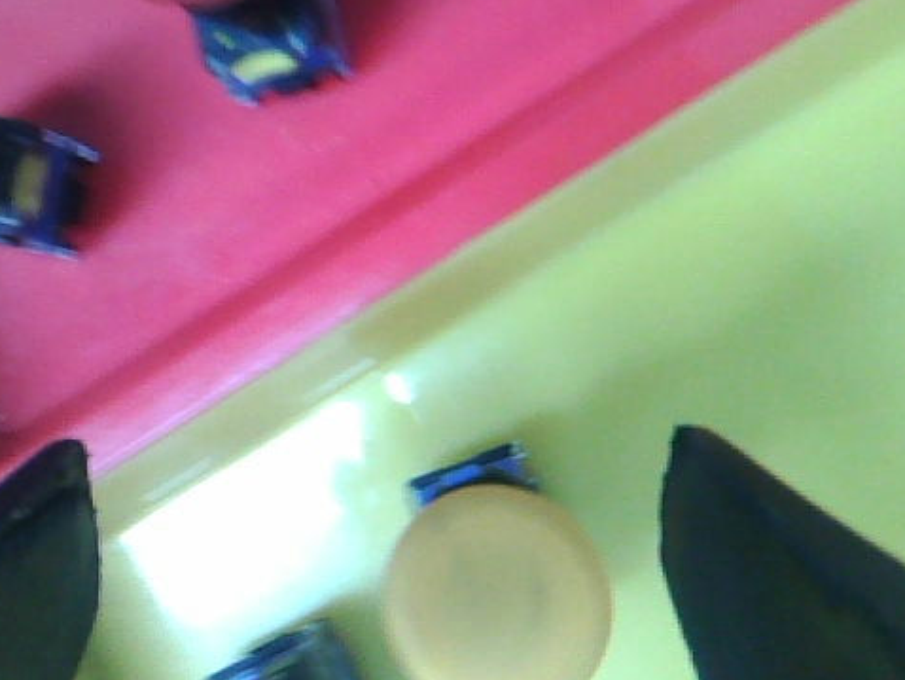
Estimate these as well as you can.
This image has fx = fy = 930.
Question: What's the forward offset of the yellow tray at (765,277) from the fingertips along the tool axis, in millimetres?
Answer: 109 millimetres

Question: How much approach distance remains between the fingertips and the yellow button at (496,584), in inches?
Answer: 1.1 inches

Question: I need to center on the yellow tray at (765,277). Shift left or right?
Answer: right

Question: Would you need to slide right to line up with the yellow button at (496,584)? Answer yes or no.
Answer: yes

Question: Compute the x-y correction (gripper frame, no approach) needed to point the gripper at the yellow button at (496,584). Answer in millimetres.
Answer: 17 millimetres right / 34 millimetres down

